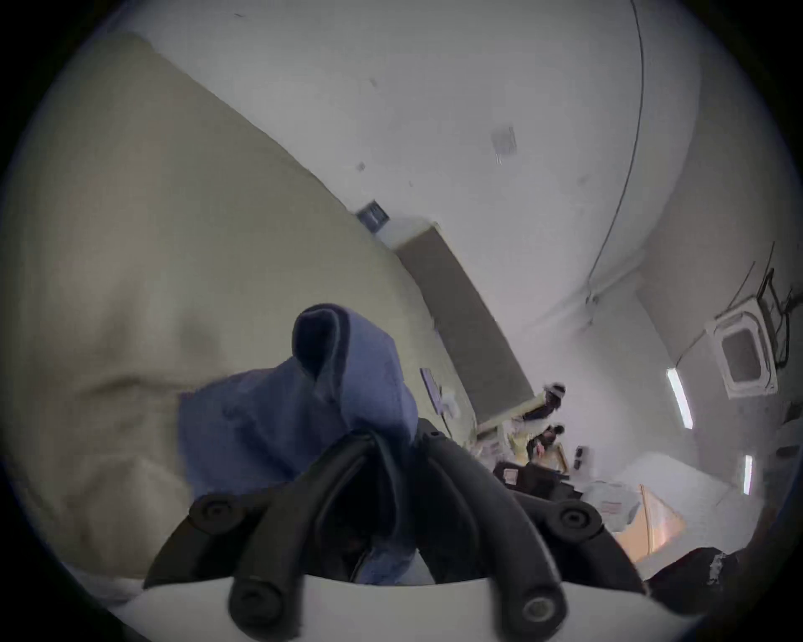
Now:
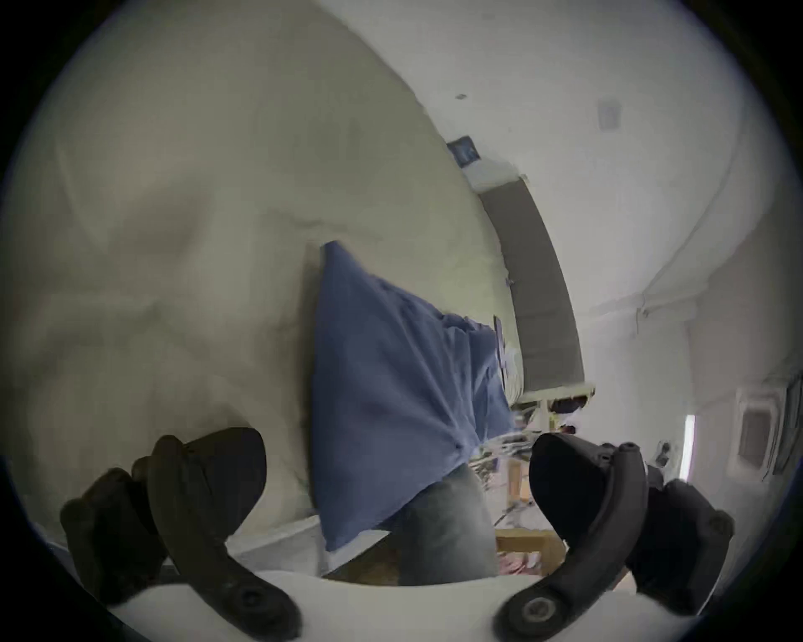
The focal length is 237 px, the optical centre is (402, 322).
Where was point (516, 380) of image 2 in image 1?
[463, 417]
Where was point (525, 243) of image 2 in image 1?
[446, 288]
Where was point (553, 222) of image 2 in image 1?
[476, 254]
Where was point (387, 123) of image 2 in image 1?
[263, 241]
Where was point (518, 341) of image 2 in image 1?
[459, 380]
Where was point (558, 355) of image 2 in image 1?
[501, 383]
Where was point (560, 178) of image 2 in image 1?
[471, 212]
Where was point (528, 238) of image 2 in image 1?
[447, 282]
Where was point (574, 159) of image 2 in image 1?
[479, 191]
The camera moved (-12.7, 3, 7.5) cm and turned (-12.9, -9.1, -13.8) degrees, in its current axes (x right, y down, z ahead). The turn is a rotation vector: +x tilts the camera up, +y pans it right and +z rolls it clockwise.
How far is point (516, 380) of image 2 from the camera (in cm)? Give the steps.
In image 1: (463, 417)
Lens distortion: too large to triangulate
Estimated depth ≈ 83.5 cm
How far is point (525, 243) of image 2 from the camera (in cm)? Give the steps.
In image 1: (446, 288)
Lens distortion: too large to triangulate
Estimated depth ≈ 102.2 cm
